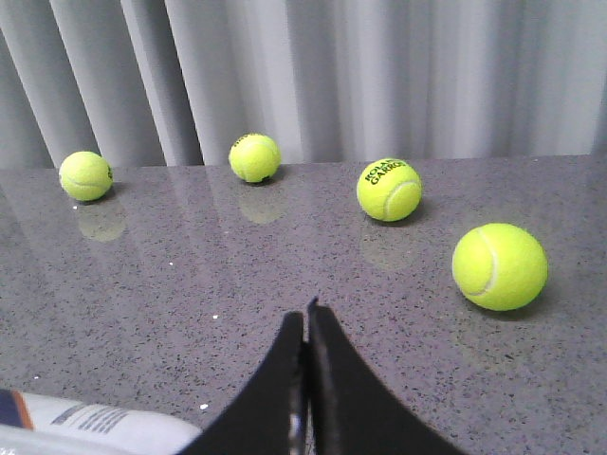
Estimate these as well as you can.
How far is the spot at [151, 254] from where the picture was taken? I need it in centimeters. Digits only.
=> 51.2
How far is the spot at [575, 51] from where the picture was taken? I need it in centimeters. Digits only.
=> 56.3
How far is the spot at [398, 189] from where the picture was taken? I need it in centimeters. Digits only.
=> 47.7
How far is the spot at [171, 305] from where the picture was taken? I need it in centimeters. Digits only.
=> 42.6
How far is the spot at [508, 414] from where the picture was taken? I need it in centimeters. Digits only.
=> 29.0
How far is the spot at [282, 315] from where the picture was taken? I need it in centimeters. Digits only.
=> 39.6
